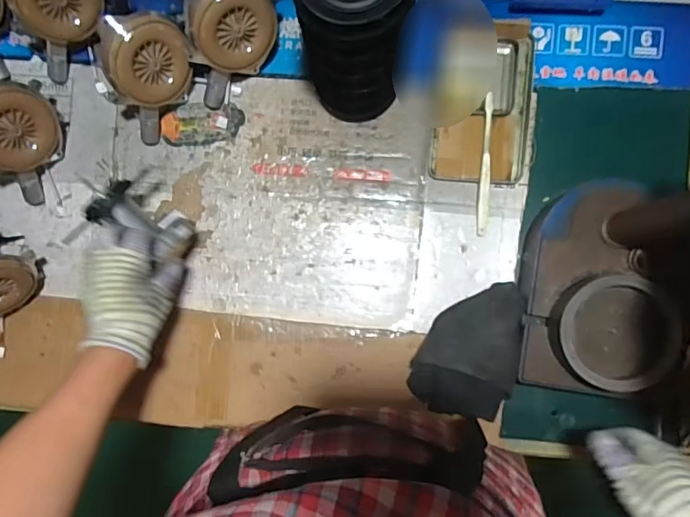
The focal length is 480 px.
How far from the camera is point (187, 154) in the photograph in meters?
0.641

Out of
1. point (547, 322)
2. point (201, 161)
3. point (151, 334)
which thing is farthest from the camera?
point (201, 161)

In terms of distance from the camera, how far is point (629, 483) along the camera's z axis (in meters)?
0.414

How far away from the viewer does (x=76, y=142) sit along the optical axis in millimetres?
644

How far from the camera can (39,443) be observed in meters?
0.364

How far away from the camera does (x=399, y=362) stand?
61.6cm

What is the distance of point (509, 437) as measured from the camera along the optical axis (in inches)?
23.78

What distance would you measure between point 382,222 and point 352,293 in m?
0.100

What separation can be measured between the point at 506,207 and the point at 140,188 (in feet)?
1.591

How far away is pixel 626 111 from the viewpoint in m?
0.641

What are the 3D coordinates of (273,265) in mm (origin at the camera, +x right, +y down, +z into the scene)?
(-96, 10, 632)

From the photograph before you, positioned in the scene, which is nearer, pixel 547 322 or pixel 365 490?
pixel 365 490

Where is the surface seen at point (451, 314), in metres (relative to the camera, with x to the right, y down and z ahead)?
(0.125, 0.067, 0.566)

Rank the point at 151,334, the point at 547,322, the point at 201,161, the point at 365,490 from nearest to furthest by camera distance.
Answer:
the point at 365,490 < the point at 151,334 < the point at 547,322 < the point at 201,161

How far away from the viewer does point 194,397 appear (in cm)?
61.6

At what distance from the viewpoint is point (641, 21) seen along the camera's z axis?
63.4 centimetres

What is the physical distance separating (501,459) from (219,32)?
568 millimetres

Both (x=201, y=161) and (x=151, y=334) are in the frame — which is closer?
(x=151, y=334)

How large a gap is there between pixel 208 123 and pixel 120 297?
0.929 ft

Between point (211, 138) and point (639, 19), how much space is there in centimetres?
56.9

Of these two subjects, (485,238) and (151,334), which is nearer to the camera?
(151,334)

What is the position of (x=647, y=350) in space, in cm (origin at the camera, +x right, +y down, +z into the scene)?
(34.2, 10.5, 55.5)

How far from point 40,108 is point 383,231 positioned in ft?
1.488
